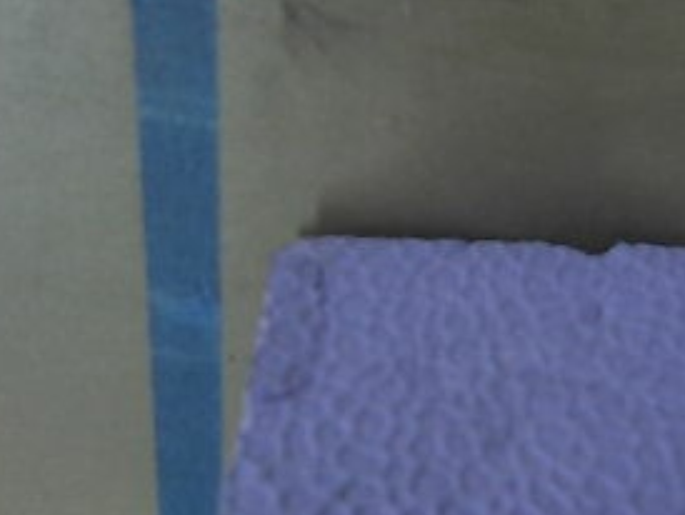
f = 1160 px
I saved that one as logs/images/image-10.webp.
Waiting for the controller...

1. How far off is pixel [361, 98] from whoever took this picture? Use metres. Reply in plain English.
0.137m from the camera.
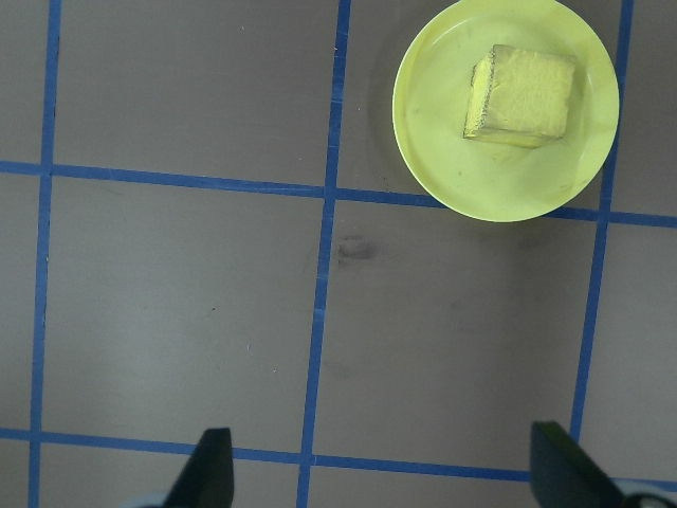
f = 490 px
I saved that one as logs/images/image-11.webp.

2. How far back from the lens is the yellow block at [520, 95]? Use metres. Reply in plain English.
It's roughly 0.353m from the lens.
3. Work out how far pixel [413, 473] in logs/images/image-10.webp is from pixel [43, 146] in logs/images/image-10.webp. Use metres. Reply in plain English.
It's about 0.069m.
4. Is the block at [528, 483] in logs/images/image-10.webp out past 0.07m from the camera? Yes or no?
yes
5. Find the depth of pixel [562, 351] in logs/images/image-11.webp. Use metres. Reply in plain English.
0.432m.
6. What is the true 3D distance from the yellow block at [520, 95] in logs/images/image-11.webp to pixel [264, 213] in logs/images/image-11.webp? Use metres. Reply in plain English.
My estimate is 0.222m.
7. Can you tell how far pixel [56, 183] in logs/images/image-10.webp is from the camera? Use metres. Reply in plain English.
Looks like 0.151m.
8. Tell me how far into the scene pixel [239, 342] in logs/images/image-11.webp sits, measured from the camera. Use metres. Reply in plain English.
0.430m.
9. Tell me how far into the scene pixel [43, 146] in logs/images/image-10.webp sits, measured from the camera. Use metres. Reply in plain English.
About 0.148m from the camera.
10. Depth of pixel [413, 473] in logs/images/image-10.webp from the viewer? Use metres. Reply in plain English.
Roughly 0.108m.
